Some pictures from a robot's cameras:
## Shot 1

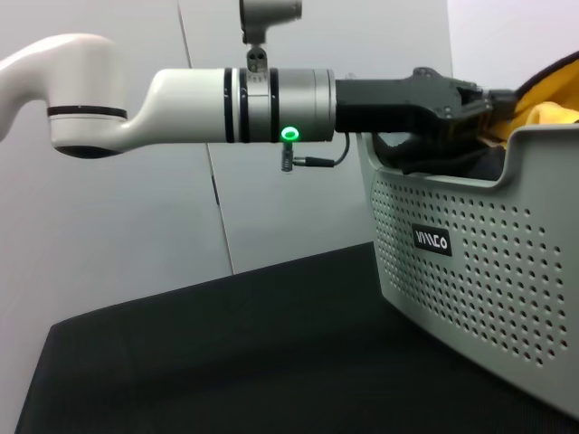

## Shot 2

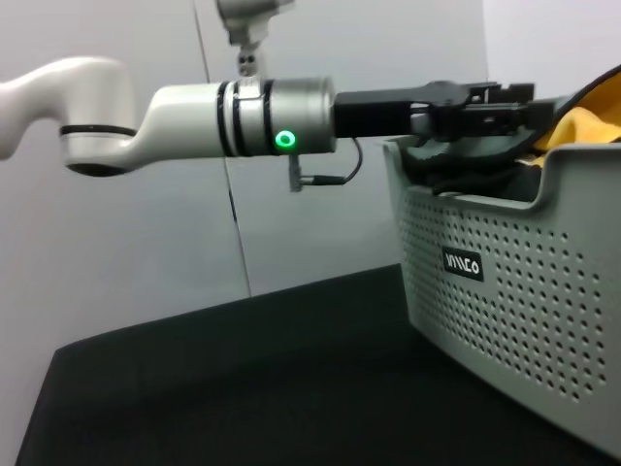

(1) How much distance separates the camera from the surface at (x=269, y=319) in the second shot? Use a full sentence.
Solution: The surface at (x=269, y=319) in the second shot is at a depth of 69.4 cm.
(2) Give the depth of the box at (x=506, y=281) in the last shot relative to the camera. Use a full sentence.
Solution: The camera sees the box at (x=506, y=281) in the last shot at a depth of 40.2 cm.
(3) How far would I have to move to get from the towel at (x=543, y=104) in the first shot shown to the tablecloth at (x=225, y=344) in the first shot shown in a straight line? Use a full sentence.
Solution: A straight line from the towel at (x=543, y=104) in the first shot shown to the tablecloth at (x=225, y=344) in the first shot shown would be 37.0 cm long.
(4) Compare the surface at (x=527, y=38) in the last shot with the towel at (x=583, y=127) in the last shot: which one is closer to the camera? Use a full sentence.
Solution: The surface at (x=527, y=38) in the last shot and the towel at (x=583, y=127) in the last shot differ in depth, and the closer of them is the towel at (x=583, y=127) in the last shot.
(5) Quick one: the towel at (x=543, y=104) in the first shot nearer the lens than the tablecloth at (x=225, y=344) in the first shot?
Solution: yes
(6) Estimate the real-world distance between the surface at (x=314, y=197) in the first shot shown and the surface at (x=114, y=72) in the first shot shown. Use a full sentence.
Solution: The surface at (x=114, y=72) in the first shot shown lies at a distance from the surface at (x=314, y=197) in the first shot shown of about 44.9 cm.
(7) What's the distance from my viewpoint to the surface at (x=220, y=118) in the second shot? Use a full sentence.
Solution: The image puts the surface at (x=220, y=118) in the second shot at a depth of 40.3 cm.
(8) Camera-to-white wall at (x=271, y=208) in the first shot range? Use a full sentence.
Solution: The distance between the camera and the white wall at (x=271, y=208) in the first shot comes out to 78.5 cm.
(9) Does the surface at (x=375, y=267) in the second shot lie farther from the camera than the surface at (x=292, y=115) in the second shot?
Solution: yes
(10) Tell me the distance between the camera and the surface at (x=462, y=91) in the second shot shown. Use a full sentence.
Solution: The surface at (x=462, y=91) in the second shot shown is at a depth of 40.0 cm.
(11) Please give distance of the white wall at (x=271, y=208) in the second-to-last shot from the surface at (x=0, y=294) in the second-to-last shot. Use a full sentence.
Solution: A string stretched from the white wall at (x=271, y=208) in the second-to-last shot to the surface at (x=0, y=294) in the second-to-last shot would measure 36.7 cm.
